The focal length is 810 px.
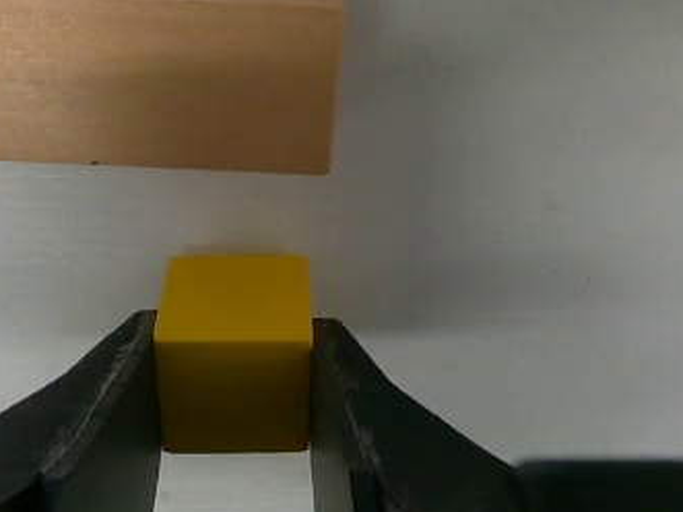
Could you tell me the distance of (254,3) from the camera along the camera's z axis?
0.102 metres

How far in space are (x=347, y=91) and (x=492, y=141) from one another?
0.027 metres

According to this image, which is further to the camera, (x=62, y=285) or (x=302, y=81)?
(x=62, y=285)

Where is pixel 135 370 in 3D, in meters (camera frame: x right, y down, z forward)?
(-0.029, 0.016, 0.113)

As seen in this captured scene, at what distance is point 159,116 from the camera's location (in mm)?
109

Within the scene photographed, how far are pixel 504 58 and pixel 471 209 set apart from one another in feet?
0.093

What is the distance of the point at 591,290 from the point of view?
0.527 feet

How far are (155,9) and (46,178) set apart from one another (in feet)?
0.159

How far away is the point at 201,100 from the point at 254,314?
39 mm

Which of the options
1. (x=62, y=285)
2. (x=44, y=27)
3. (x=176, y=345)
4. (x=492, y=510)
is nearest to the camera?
(x=492, y=510)

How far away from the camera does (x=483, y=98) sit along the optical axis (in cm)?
13.7

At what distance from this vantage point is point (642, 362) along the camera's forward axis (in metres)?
0.172

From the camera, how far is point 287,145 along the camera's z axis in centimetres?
11.3

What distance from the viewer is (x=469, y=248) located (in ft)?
0.502

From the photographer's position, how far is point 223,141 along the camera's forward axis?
11.2 centimetres

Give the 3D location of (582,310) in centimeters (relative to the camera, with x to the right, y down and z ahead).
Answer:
(4.7, 1.1, 16.3)

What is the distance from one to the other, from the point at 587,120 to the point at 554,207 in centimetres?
1.7

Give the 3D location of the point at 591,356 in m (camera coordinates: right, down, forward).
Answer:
(0.051, 0.020, 0.170)

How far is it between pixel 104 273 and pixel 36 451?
0.230 ft

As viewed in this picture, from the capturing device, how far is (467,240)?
0.152m

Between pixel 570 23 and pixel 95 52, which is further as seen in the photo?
pixel 570 23

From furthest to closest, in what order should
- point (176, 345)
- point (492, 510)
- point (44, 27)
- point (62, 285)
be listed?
point (62, 285) > point (176, 345) > point (44, 27) > point (492, 510)
